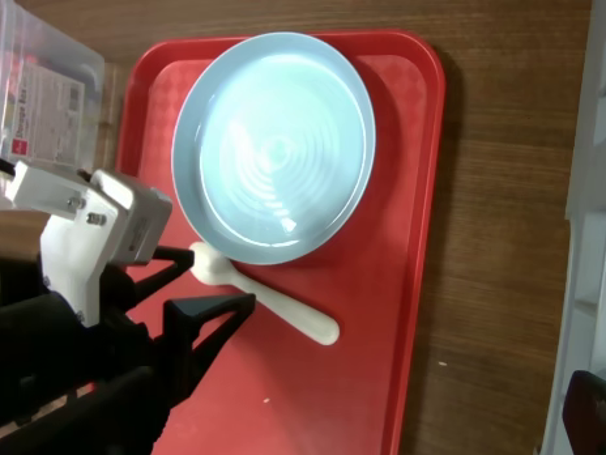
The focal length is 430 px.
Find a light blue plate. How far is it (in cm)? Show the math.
Location: (274, 148)
Edges: (274, 33), (274, 263)
Span in pixels = 263 - 33 = 230 px
Physical span: about 18.3 cm
Distance from the camera = focal length * physical span / span in pixels = 430 * 18.3 / 230 = 34.2 cm
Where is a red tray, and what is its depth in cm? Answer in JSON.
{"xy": [294, 405], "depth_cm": 33.7}
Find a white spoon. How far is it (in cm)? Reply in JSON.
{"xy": [213, 269], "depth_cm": 35.7}
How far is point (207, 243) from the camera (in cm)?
36.5
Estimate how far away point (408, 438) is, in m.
0.308
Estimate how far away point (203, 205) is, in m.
0.369
